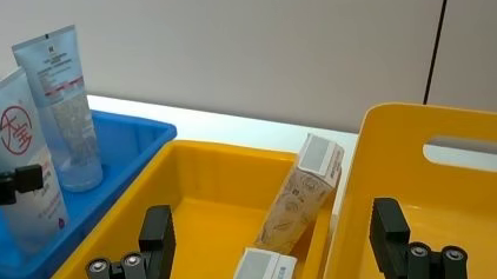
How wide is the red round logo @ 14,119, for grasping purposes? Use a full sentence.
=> The physical width of the red round logo @ 14,119 comes out to 2.2 centimetres.
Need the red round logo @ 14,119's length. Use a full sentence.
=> The longest visible dimension of the red round logo @ 14,119 is 3.6 centimetres.
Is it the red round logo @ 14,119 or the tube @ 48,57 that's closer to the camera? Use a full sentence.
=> Of the two, the red round logo @ 14,119 and the tube @ 48,57, the one nearest the camera is the red round logo.
